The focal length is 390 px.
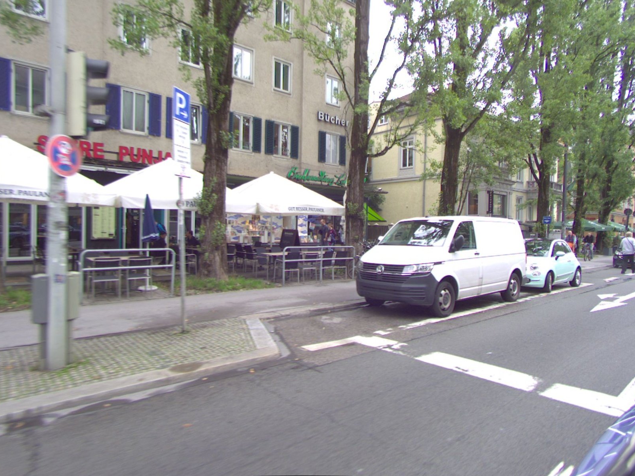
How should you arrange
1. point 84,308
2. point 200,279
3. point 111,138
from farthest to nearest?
point 111,138 → point 200,279 → point 84,308

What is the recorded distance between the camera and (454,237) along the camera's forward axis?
778 cm

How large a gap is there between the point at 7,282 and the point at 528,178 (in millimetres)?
41319

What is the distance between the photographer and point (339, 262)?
1197cm

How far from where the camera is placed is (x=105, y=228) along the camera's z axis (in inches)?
558

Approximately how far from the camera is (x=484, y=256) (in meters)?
8.42

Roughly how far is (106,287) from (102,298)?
2.88 feet

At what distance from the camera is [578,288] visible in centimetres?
1162

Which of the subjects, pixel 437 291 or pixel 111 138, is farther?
pixel 111 138

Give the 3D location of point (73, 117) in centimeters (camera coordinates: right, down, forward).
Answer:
(-258, -123, 407)

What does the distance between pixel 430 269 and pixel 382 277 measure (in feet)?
2.95

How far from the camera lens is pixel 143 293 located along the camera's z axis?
8.59m

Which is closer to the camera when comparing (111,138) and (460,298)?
(460,298)

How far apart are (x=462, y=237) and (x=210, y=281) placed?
5994 millimetres

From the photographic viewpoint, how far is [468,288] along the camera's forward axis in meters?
7.97

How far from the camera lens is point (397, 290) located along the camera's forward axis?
7407 millimetres

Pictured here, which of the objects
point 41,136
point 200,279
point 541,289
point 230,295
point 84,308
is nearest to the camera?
point 84,308

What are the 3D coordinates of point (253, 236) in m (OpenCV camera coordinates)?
(-3.13, -0.06, 19.21)

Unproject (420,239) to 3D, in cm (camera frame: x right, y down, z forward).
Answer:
(215, 3, 829)

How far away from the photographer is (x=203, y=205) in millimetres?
9953

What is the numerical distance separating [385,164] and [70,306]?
94.3ft

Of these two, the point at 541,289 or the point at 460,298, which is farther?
the point at 541,289

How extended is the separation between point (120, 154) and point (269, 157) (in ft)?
24.0
